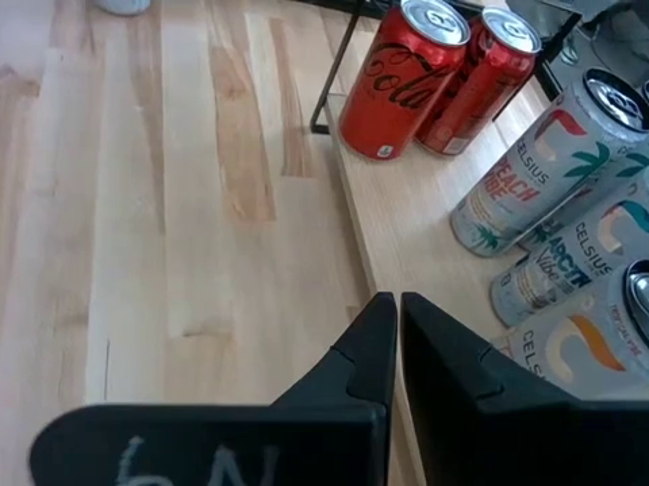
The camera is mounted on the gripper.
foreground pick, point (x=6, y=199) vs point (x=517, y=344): point (x=517, y=344)
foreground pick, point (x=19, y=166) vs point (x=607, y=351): point (x=607, y=351)
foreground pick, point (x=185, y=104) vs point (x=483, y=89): point (x=483, y=89)
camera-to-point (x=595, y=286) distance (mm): 183
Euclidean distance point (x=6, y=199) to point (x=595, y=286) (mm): 366
